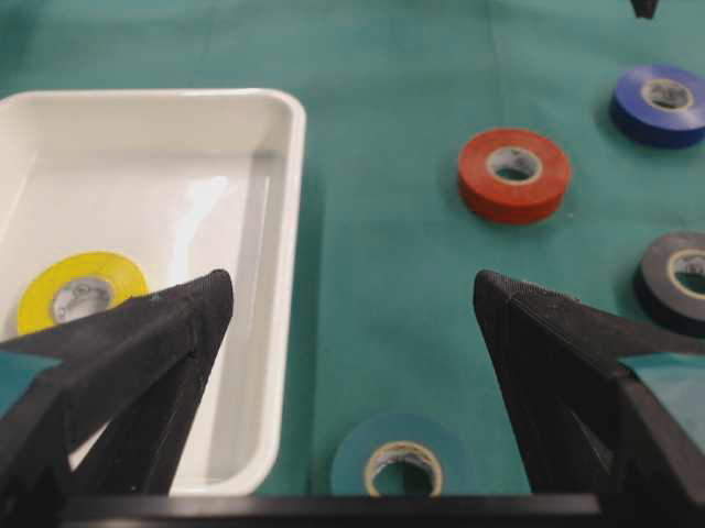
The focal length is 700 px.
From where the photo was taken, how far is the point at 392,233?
471mm

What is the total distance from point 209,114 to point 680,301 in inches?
13.04

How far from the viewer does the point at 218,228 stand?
0.48 m

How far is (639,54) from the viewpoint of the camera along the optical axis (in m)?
0.59

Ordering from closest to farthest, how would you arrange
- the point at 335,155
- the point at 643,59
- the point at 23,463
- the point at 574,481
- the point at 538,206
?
1. the point at 23,463
2. the point at 574,481
3. the point at 538,206
4. the point at 335,155
5. the point at 643,59

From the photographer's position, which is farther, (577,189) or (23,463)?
(577,189)

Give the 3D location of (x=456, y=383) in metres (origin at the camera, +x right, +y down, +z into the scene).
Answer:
(0.064, 0.069, 0.400)

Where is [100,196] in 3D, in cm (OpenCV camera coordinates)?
(-17.1, -4.5, 49.8)

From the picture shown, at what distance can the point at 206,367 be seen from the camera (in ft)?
0.51

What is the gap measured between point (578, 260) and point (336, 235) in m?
0.16

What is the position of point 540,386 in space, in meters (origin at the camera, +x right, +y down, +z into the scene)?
(0.037, 0.024, 0.135)

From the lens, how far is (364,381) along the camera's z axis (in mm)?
401

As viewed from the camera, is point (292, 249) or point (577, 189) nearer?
point (292, 249)

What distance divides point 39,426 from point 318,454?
0.29 metres

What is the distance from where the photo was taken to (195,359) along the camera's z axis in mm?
147

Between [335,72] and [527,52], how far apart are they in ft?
0.53

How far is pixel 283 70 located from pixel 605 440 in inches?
20.78

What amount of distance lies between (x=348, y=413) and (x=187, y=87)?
0.32m

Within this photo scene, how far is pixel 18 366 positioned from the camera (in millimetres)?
101

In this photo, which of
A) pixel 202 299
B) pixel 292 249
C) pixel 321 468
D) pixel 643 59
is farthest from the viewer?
pixel 643 59

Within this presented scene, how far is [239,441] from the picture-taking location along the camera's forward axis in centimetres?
38.0

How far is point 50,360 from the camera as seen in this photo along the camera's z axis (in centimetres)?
10.5

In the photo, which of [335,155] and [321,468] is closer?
[321,468]
